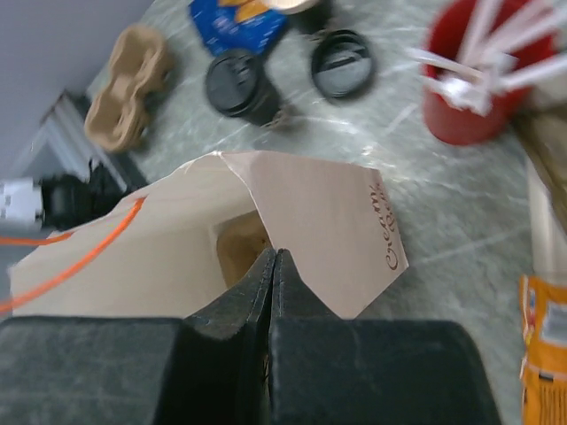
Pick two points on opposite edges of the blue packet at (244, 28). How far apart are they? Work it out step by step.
Physical span ≈ 14.1 cm
Edges: (197, 28), (283, 28)
Apparent span = 283 - 197 = 86 px
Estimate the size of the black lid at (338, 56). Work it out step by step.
Physical span ≈ 9.2 cm
Edges: (330, 34), (352, 93)
Apparent span = √((352 - 330)² + (93 - 34)²) = 63 px
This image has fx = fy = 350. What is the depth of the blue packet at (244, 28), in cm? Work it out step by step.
Depth = focal length · physical span / apparent span = 350 · 14.1 / 86 = 57.4 cm
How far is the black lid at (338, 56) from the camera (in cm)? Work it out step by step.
Depth = focal length · physical span / apparent span = 350 · 9.2 / 63 = 51.1 cm
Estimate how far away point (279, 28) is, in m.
0.534
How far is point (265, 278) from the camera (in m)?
0.105
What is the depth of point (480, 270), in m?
0.425
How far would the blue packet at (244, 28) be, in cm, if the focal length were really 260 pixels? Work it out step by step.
Depth = focal length · physical span / apparent span = 260 · 14.1 / 86 = 42.6 cm
